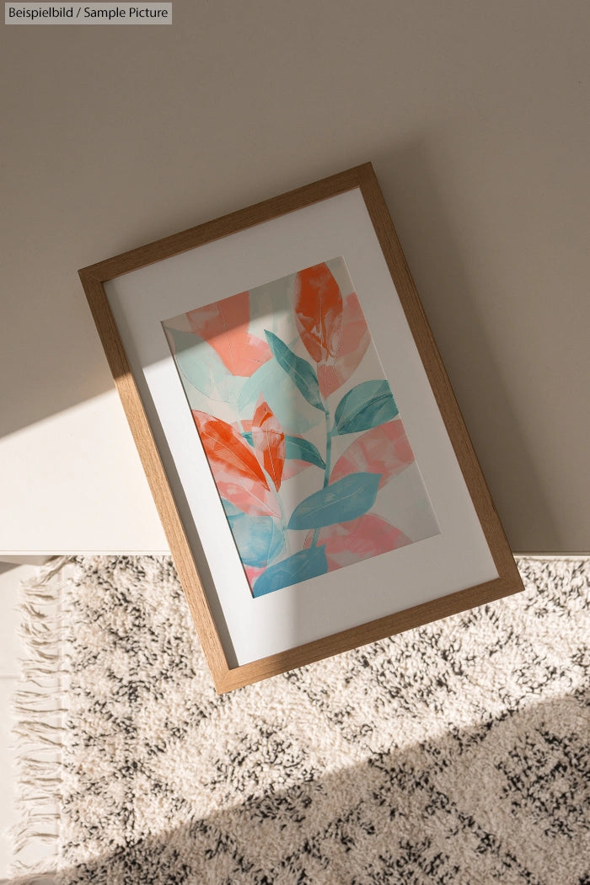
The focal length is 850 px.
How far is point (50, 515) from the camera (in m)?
0.924
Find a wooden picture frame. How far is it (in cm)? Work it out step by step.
Location: (192, 499)
Edges: (224, 216), (369, 640)
Span in pixels = sqrt((369 - 224)^2 + (640 - 216)^2) = 448 px
True span: about 45.1 cm
Distance = focal length * true span / span in pixels = 850 * 45.1 / 448 = 85.6 cm
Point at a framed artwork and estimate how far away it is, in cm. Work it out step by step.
Location: (299, 429)
Edges: (225, 217), (367, 641)
Span in pixels = sqrt((367 - 225)^2 + (641 - 217)^2) = 447 px
True span: about 45.1 cm
Distance = focal length * true span / span in pixels = 850 * 45.1 / 447 = 85.8 cm
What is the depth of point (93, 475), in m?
0.920
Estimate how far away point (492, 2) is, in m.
0.858
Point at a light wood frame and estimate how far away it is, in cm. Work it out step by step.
Location: (160, 478)
Edges: (224, 216), (369, 640)
Span in pixels = sqrt((369 - 224)^2 + (640 - 216)^2) = 448 px
True span: about 44.8 cm
Distance = focal length * true span / span in pixels = 850 * 44.8 / 448 = 85.0 cm
